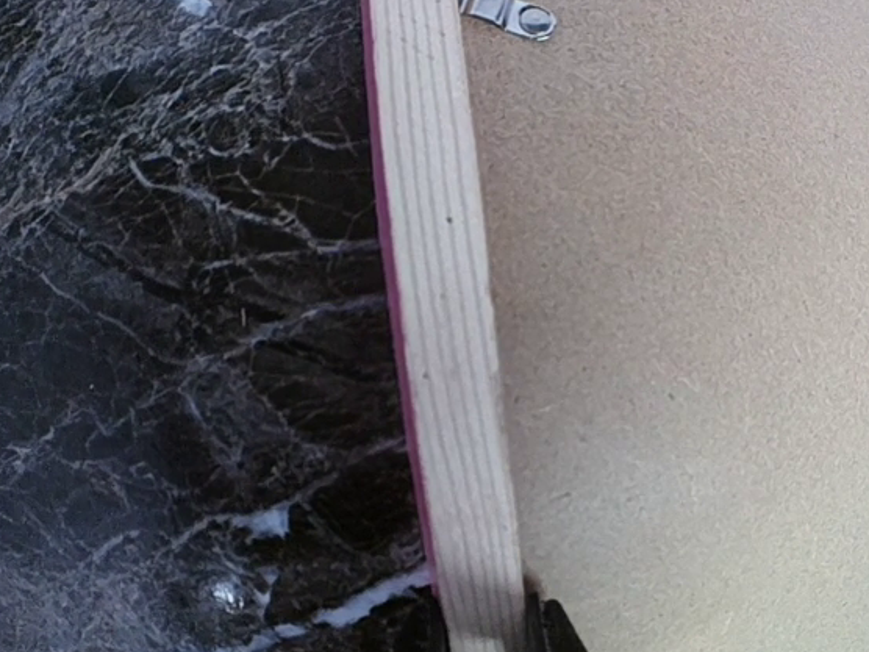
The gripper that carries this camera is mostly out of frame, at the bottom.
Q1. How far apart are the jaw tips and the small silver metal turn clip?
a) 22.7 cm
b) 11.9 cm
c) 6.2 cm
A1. b

